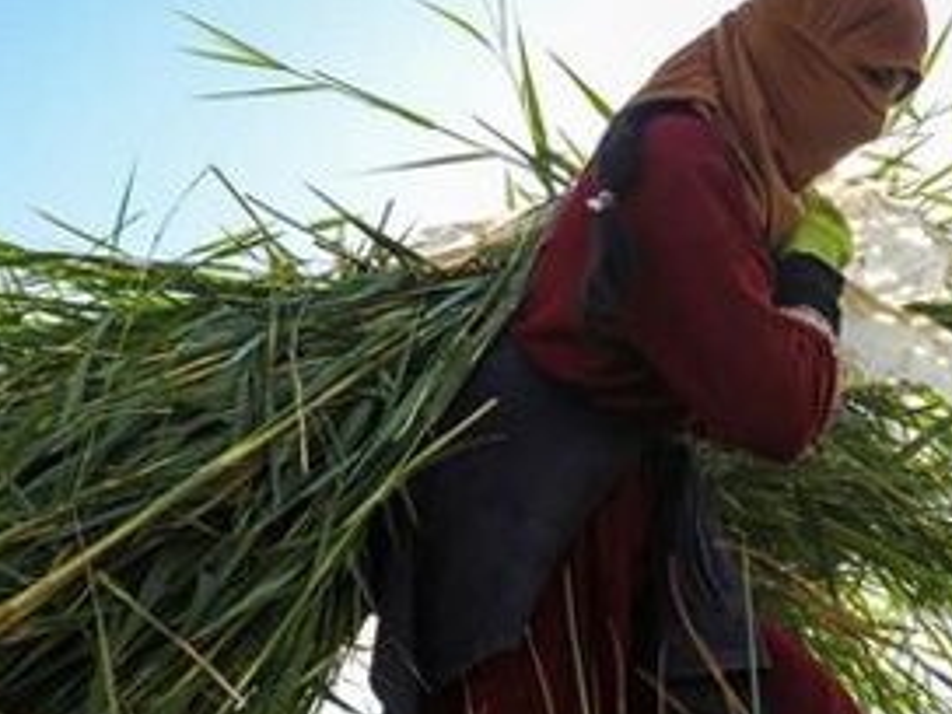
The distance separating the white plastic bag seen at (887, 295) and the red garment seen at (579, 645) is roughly 0.70 metres.
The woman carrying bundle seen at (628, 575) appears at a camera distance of 2.07 metres.
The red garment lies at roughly 1.99 metres from the camera.
